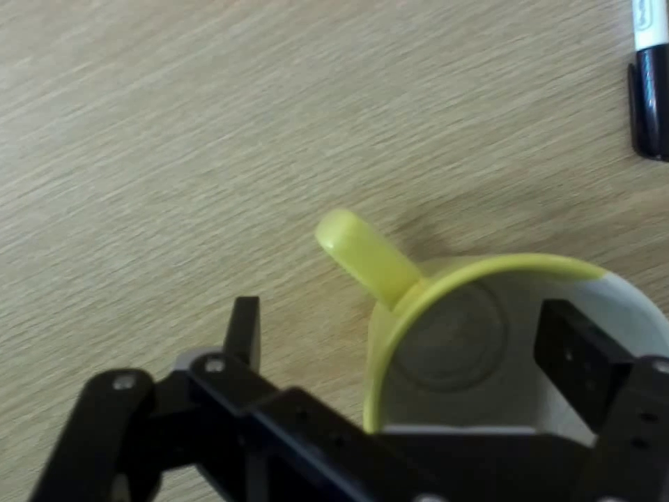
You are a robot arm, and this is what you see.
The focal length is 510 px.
From the viewpoint of this photo, the surface at x=610, y=217 is 0.256 meters away.
The camera is separated from the surface at x=49, y=302 by 0.245 meters.
The distance between the camera and the surface at x=59, y=162 comes out to 0.239 meters.
The actual distance between the surface at x=59, y=162 and the surface at x=662, y=352 is close to 0.252 meters.
